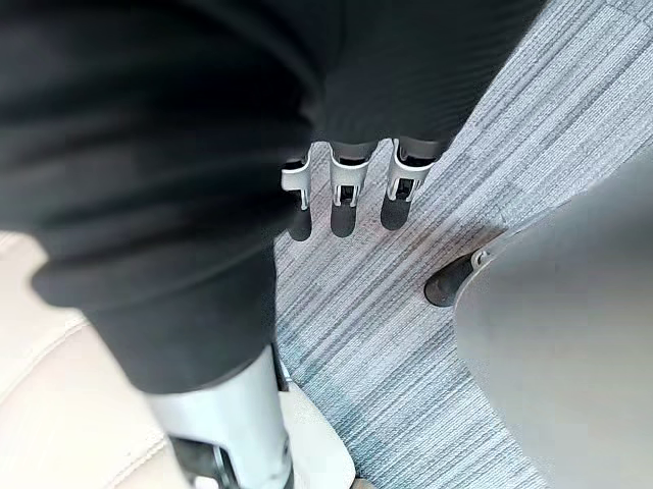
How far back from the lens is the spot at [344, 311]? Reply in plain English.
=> It's roughly 629 millimetres from the lens.
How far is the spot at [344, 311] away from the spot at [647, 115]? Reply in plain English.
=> 597 millimetres or so.
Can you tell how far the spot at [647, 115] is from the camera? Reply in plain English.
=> Approximately 472 millimetres.
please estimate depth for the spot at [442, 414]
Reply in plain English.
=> That's 561 millimetres.
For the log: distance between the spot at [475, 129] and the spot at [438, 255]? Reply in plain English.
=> About 241 millimetres.
